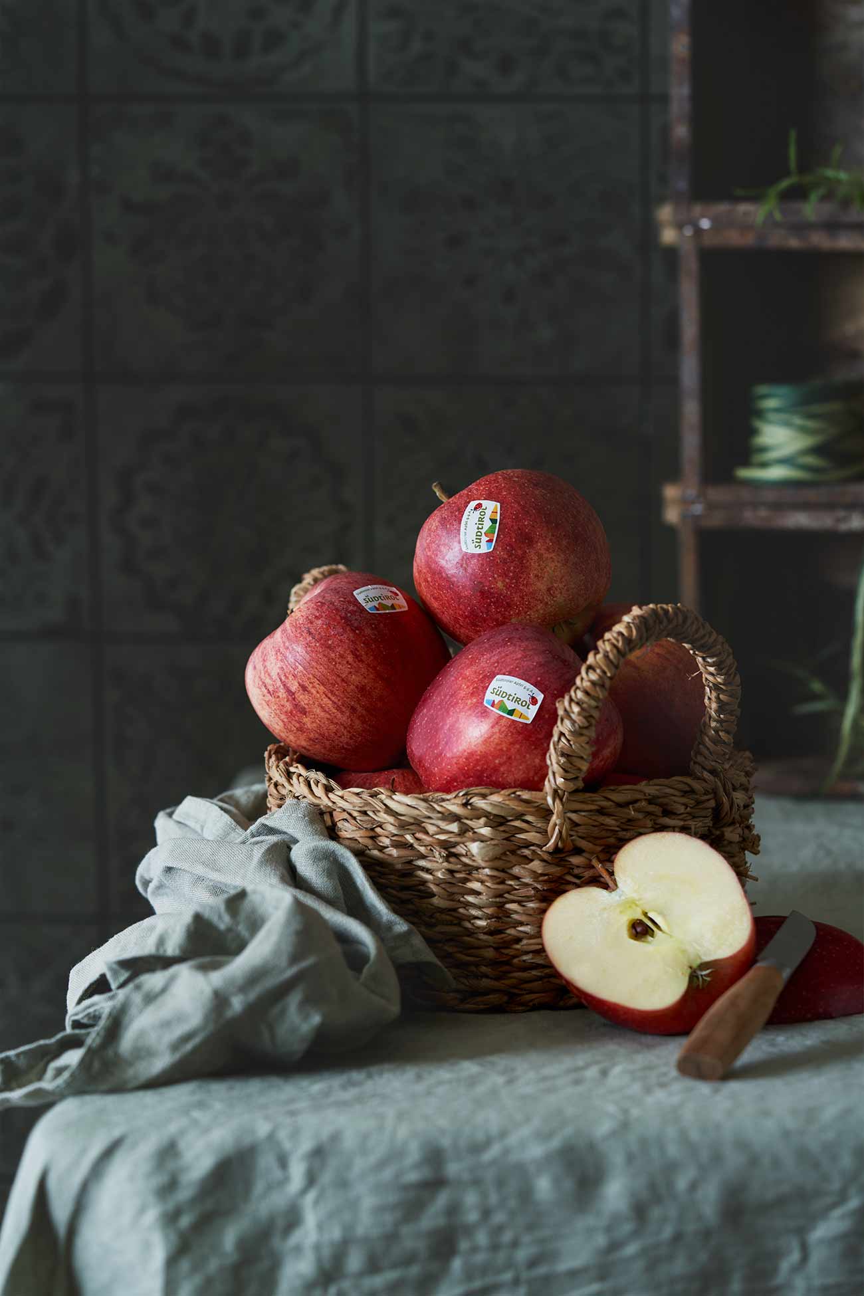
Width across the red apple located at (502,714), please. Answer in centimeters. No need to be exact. 8
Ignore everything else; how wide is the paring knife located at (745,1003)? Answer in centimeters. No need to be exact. 2
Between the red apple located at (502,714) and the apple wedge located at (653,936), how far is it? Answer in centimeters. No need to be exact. 11
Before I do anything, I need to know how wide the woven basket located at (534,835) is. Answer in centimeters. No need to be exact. 20
